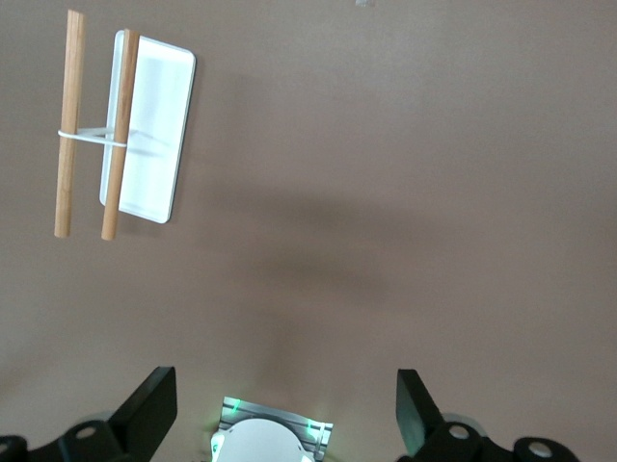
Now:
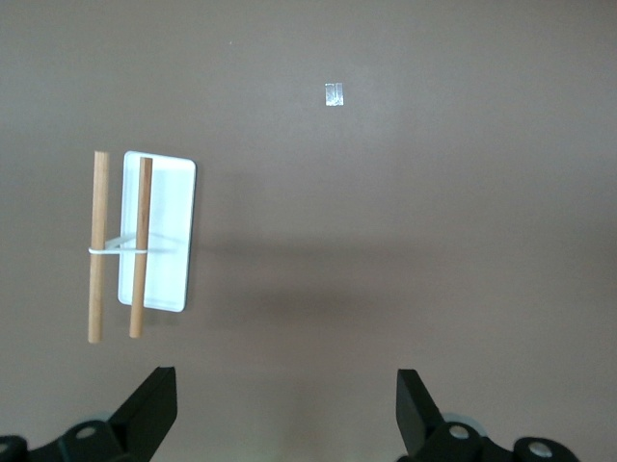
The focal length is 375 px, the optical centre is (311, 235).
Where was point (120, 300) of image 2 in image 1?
[101, 202]
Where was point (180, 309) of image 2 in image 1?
[163, 221]
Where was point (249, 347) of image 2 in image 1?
[231, 273]
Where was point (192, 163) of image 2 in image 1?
[191, 55]
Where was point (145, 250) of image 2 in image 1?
[124, 144]
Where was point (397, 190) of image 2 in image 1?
[421, 121]
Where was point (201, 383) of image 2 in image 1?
[179, 302]
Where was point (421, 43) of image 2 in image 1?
out of view
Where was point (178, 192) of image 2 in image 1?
[173, 88]
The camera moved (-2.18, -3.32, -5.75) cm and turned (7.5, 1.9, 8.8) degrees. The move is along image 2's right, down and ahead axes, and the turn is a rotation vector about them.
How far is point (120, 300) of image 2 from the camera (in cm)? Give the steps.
In image 1: (101, 202)
Lens distortion: small
Without the rotation = (101, 202) rotated by (-7.5, -1.9, -8.8) degrees = (85, 285)
Parallax in x = 85 - 120 = -35 px
Pixels from centre = 85 - 311 = -226 px
Depth = (focal length * move right - pixels from centre * move ahead) / parallax = (375 * (-2.18) - (-226) * (-5.75)) / (-35) = (-817.5 - 1299.5) / (-35) = -2117 / (-35) = 60.5 cm
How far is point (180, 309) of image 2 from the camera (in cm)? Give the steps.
In image 1: (163, 221)
Lens distortion: small
Without the rotation = (163, 221) rotated by (-7.5, -1.9, -8.8) degrees = (151, 295)
Parallax in x = 151 - 180 = -29 px
Pixels from centre = 151 - 311 = -160 px
Depth = (focal length * move right - pixels from centre * move ahead) / parallax = (375 * (-2.18) - (-160) * (-5.75)) / (-29) = (-817.5 - 920) / (-29) = -1737.5 / (-29) = 59.9 cm
